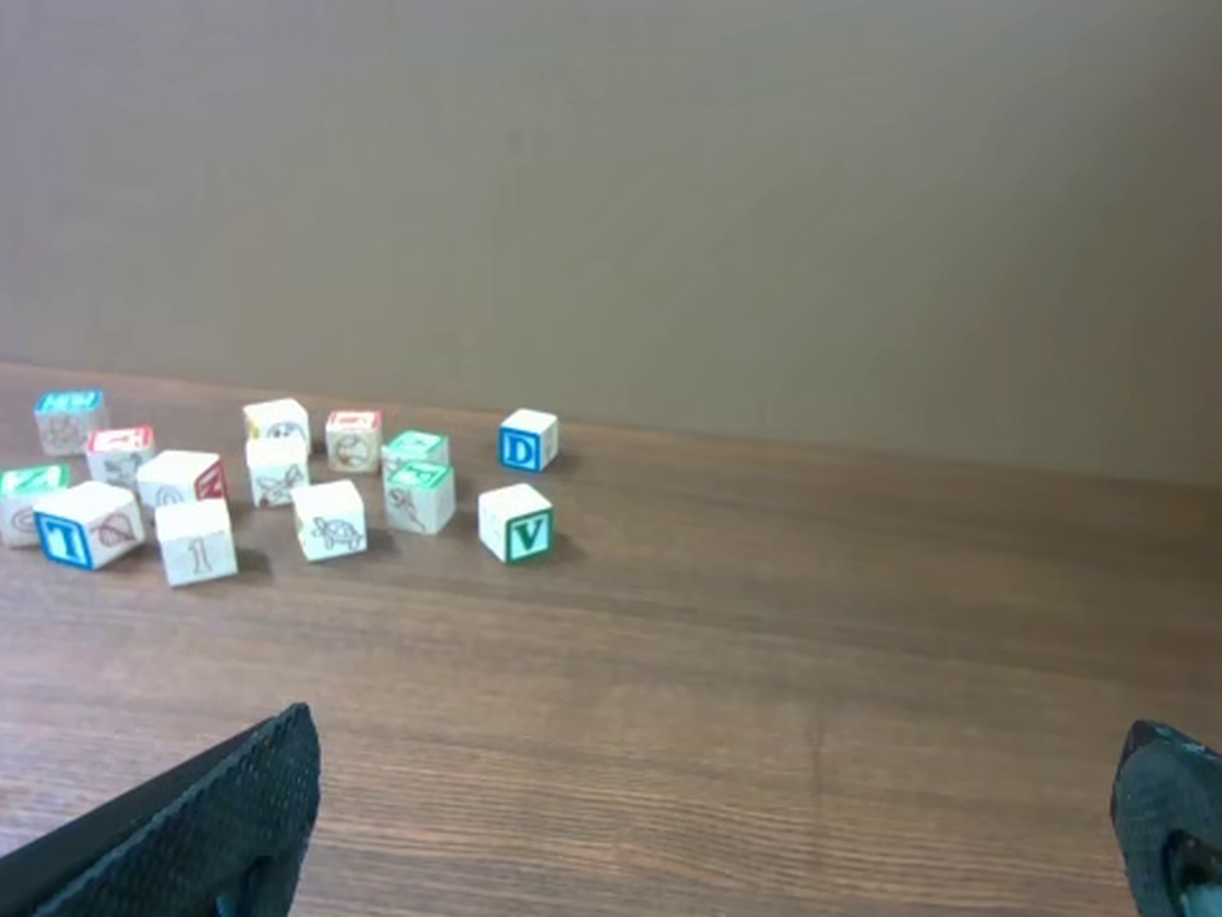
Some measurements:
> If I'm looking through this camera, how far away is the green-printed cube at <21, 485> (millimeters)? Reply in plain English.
The green-printed cube at <21, 485> appears at a camera distance of 409 millimeters.
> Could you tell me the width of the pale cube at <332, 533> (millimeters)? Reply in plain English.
From the image, the width of the pale cube at <332, 533> is estimated at 32 millimeters.
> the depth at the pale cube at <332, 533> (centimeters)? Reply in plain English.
The pale cube at <332, 533> sits 42.9 centimeters from the camera.
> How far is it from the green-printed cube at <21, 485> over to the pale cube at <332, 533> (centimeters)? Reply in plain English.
Taking depth into account, the green-printed cube at <21, 485> and the pale cube at <332, 533> are 15.1 centimeters apart.
